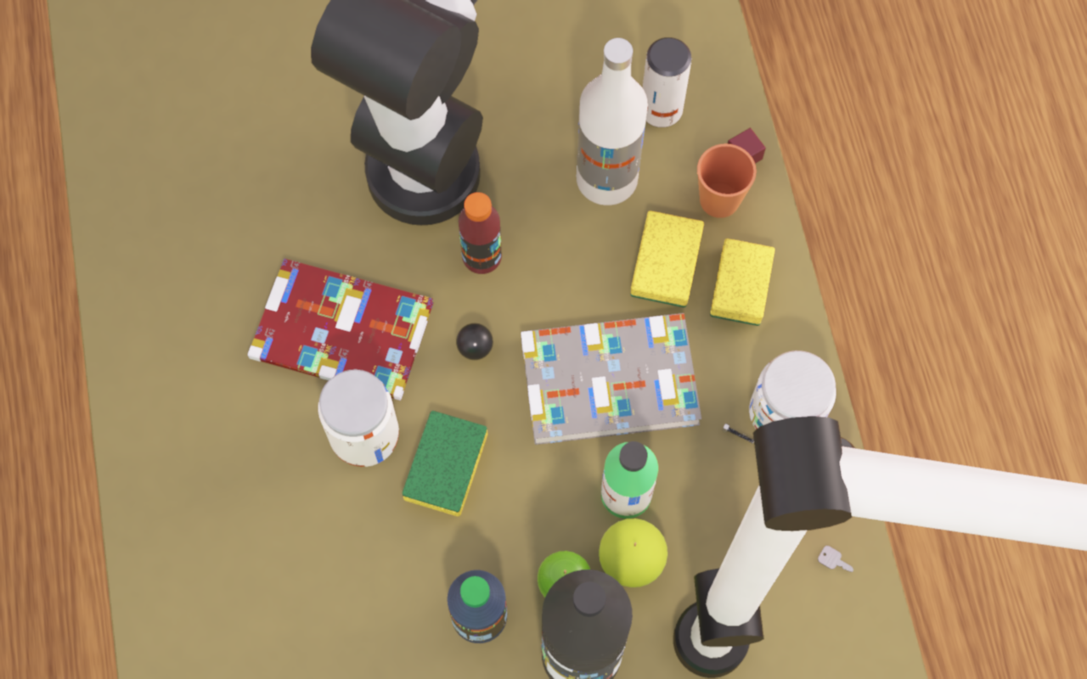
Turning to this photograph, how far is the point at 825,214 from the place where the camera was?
2.912 meters

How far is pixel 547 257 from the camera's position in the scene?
1957mm

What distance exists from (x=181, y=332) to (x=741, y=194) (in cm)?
68.3

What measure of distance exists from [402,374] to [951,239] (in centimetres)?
136.3

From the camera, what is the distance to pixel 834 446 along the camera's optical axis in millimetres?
1145

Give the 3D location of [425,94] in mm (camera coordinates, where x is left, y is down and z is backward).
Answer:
(122, -252, -1664)

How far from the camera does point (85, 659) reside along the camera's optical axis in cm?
262.7

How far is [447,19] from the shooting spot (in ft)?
5.683

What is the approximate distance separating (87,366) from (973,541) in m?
1.516

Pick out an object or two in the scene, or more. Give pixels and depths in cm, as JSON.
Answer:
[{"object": "book", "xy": [610, 378], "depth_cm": 187.8}]

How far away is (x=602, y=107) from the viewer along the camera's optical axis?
1.787 metres

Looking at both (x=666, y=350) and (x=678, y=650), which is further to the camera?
(x=666, y=350)

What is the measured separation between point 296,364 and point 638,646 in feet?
1.679

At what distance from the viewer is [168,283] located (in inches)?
76.54

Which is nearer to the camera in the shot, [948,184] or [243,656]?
[243,656]

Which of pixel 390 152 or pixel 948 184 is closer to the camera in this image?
pixel 390 152

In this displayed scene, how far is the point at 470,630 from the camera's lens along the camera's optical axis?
1.721m

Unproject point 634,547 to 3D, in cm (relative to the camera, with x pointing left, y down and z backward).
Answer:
(-9.9, 22.6, -176.1)
